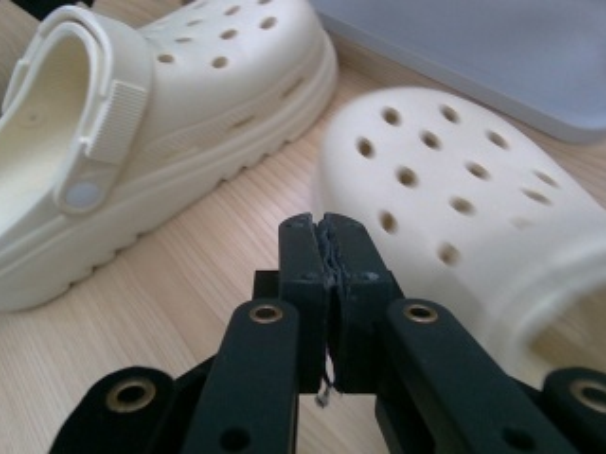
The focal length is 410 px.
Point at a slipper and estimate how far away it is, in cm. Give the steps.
Pixel: (150, 108)
Edges: (38, 29), (164, 220)
Span in pixels = √((164 - 38)² + (220 - 29)²) = 229 px
Real span ≈ 11.9 cm
Depth = focal length × real span / span in pixels = 410 × 11.9 / 229 = 21.3 cm
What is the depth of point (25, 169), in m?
0.23
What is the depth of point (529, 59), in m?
0.24
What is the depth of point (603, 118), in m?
0.21
